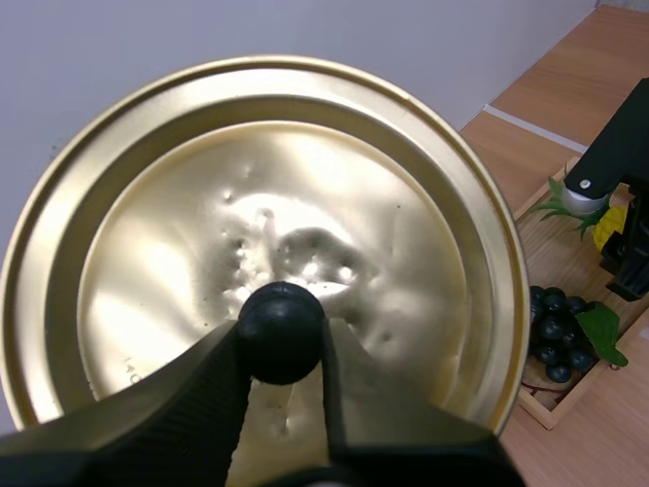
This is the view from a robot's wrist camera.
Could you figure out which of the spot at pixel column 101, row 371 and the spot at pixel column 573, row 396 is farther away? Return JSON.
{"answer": "spot at pixel column 573, row 396"}
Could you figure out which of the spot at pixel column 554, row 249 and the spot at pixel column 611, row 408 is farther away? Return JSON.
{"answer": "spot at pixel column 554, row 249"}
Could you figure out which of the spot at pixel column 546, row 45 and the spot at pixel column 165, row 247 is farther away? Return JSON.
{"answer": "spot at pixel column 546, row 45"}
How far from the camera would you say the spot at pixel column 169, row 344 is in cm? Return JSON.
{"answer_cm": 15.6}
